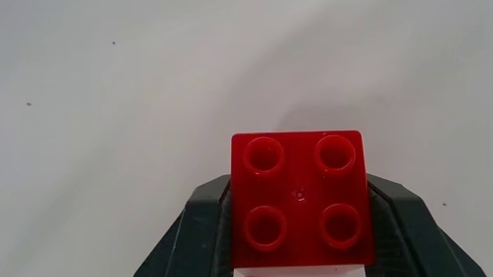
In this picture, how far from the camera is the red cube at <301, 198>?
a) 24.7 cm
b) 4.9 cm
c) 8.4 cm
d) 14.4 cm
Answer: c
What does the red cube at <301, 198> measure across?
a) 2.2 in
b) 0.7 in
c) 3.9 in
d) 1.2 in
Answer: d
